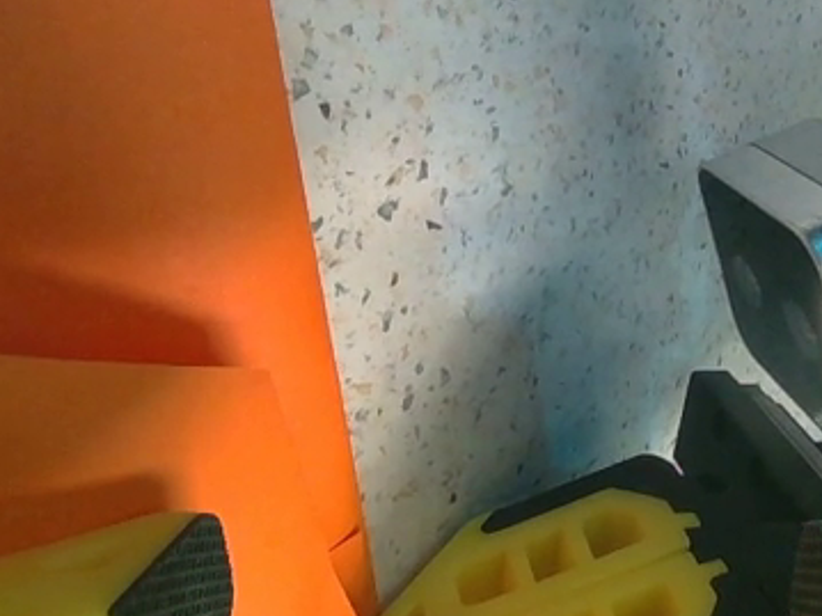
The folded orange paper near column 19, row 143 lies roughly 6.6 centimeters from the fingertips.
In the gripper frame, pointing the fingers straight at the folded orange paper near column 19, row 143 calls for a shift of 5.0 centimeters left and 4.0 centimeters up.
